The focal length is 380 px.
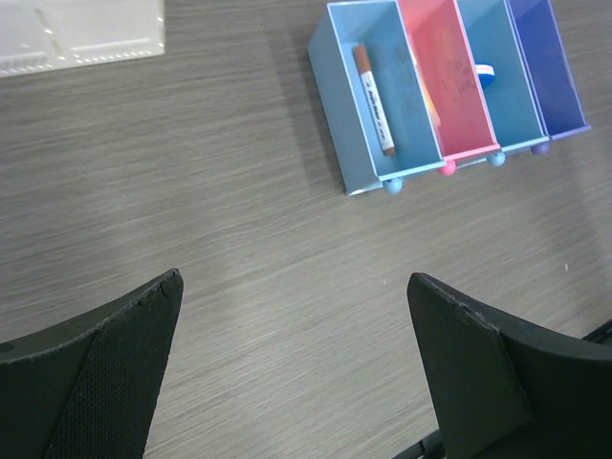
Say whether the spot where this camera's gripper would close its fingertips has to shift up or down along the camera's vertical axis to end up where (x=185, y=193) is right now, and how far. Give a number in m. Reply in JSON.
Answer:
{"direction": "up", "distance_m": 0.053}

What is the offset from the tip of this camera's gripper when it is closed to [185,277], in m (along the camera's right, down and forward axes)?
(-0.106, 0.023, 0.186)

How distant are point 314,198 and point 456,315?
0.947ft

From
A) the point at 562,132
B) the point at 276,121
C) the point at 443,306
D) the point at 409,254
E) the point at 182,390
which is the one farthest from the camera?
the point at 562,132

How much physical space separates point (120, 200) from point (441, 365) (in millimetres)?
299

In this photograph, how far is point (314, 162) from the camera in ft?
1.282

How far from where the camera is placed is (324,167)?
394mm

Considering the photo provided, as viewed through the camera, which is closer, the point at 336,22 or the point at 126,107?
the point at 126,107

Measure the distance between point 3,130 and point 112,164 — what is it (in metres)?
0.083

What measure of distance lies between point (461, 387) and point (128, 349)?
0.092m

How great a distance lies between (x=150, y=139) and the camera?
33.8 cm

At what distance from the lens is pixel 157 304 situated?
12.3 centimetres

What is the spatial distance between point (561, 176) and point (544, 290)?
0.163 m

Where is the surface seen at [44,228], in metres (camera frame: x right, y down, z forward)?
(-0.214, -0.003, 0.303)

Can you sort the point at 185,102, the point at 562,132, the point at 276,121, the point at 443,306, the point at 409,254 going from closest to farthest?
1. the point at 443,306
2. the point at 185,102
3. the point at 276,121
4. the point at 409,254
5. the point at 562,132

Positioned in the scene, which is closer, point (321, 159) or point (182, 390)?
point (182, 390)

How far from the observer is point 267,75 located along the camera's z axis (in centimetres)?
38.3

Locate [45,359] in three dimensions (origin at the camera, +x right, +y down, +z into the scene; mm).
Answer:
(-48, 23, 68)

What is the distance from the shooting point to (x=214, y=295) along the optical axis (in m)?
0.343

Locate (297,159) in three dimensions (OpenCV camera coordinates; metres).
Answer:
(-0.009, -0.074, 0.385)

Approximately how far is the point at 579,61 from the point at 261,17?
0.489 meters

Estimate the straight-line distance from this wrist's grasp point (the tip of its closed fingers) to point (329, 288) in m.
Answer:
0.238

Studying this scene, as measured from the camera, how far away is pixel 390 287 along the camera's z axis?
0.407 metres

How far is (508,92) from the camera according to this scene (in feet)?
1.408

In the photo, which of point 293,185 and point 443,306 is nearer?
point 443,306

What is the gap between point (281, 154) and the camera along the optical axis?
14.94 inches

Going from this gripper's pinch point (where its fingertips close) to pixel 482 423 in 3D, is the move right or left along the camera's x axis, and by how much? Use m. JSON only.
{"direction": "right", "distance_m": 0.047}
